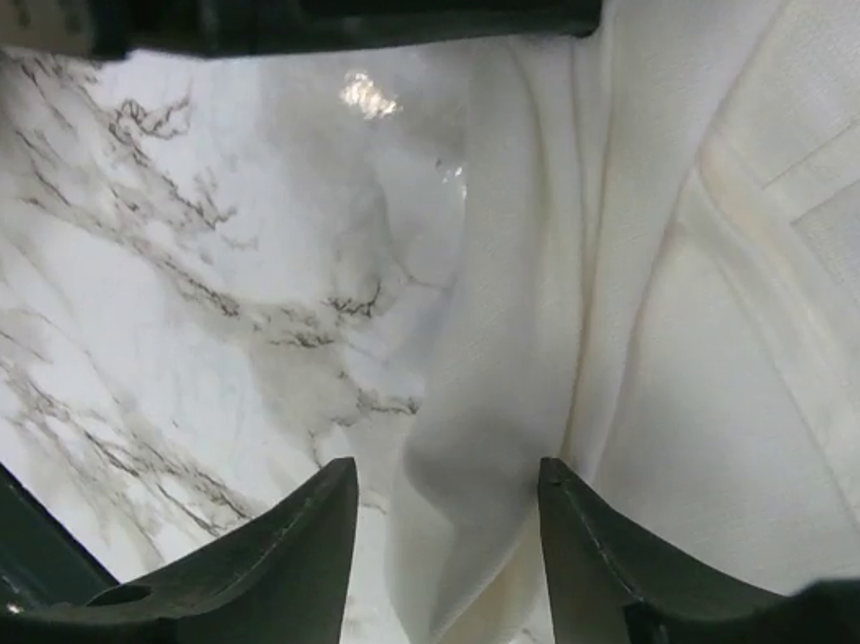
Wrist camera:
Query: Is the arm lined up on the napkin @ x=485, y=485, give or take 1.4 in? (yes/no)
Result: Yes.
